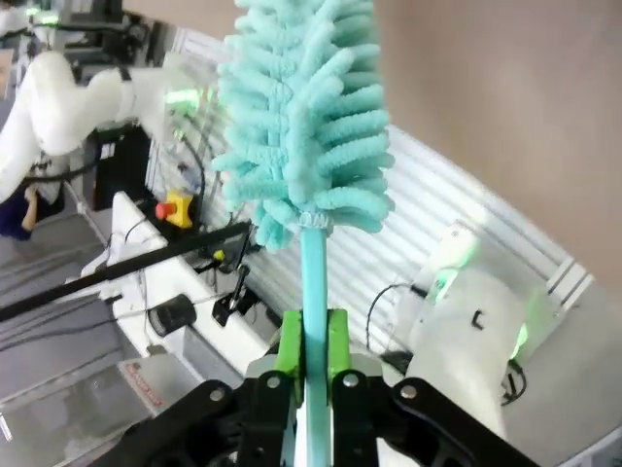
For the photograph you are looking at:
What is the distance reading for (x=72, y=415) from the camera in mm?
2282

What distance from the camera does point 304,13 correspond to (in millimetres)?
124

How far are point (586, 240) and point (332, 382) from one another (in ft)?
1.123

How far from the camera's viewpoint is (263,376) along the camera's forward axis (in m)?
0.112

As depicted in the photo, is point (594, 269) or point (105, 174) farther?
point (105, 174)

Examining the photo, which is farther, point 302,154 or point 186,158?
point 186,158

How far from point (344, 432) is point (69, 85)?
74.2 cm

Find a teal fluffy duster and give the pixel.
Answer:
(301, 117)

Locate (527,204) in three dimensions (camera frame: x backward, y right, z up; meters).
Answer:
(-0.326, 0.232, 0.038)

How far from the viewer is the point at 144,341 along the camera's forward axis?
1060mm

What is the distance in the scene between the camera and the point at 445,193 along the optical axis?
0.507 m

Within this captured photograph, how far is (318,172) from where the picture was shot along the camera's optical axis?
12.5cm

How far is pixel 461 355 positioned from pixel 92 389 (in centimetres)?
327.8

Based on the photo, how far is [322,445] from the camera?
13.6 centimetres

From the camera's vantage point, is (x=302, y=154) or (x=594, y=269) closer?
(x=302, y=154)

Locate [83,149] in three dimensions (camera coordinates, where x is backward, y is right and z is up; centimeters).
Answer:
(-197.9, -154.4, 61.8)

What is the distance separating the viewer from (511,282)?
47.1 centimetres

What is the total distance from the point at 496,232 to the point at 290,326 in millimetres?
445
